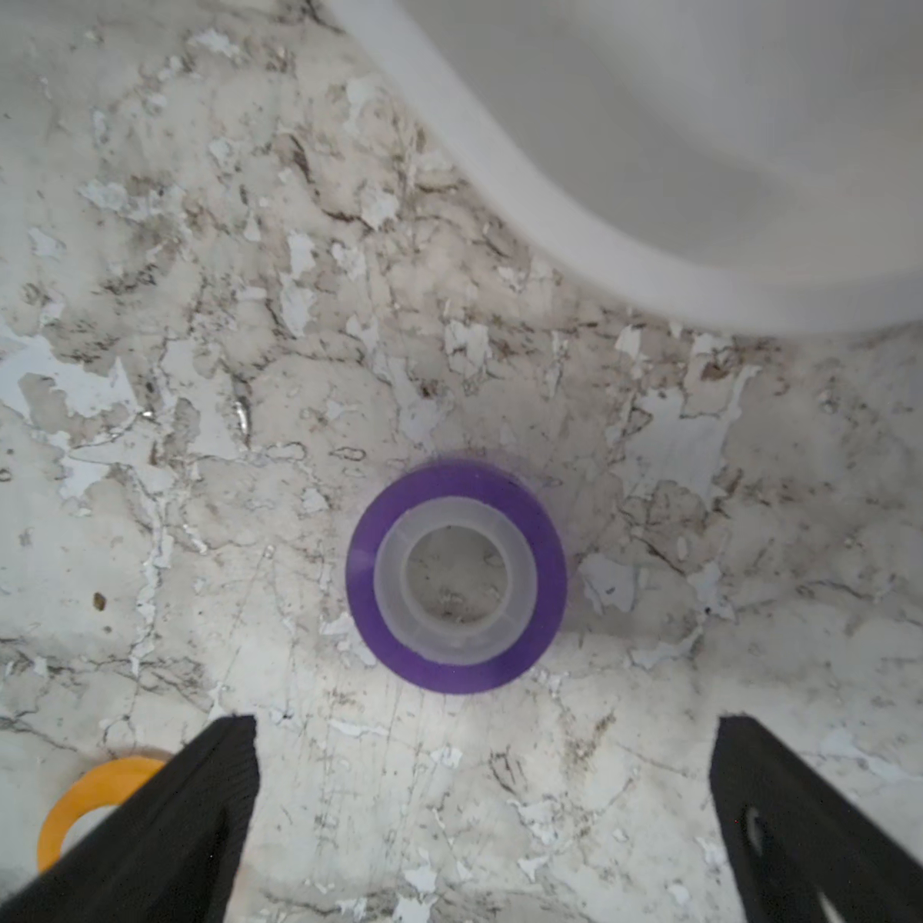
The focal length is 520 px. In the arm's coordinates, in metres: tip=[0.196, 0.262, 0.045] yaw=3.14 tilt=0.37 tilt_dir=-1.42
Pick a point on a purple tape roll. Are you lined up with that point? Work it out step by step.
Purple tape roll: at (458, 578)
Spot straight below the gripper: (481, 665)
Error right in the picture ≈ -0.006 m
Error up in the picture ≈ 0.018 m
Picture right, in the arm's axes = (cos(yaw), sin(yaw)) = (cos(3.14), sin(3.14)) = (-1.000, 0.002)
Picture up, in the arm's axes = (-sin(yaw), cos(yaw)) = (-0.002, -1.000)
Move = error right × picture right + error up × picture up = -0.006 × (-1.000, 0.002) + 0.018 × (-0.002, -1.000) = (0.006, -0.018) m
Target = tip + move = (0.196, 0.262) + (0.006, -0.018) = (0.202, 0.244) m
Length of the move = √(0.006² + (-0.018)²) = 0.019 m
Lined up (within 0.02 m)? 0.019 < 0.02, so yes
